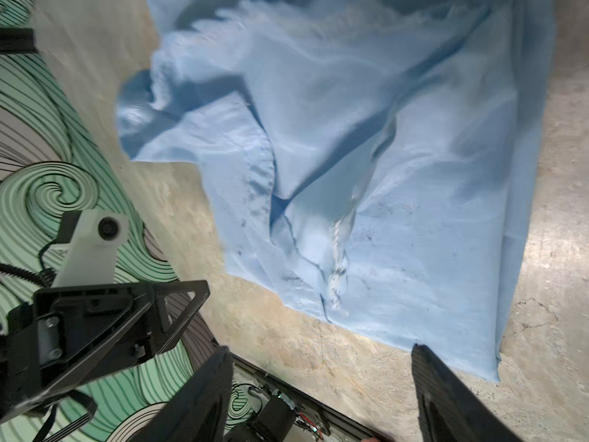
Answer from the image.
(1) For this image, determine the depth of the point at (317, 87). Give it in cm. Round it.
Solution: I'd estimate 12 cm.
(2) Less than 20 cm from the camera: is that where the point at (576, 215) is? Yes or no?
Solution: yes
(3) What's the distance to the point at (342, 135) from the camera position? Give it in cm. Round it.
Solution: 13 cm.
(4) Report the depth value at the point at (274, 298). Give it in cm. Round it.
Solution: Depth: 36 cm.
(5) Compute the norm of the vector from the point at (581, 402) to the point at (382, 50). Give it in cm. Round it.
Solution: It comes to 24 cm.
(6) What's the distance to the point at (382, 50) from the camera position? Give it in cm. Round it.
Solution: 11 cm.
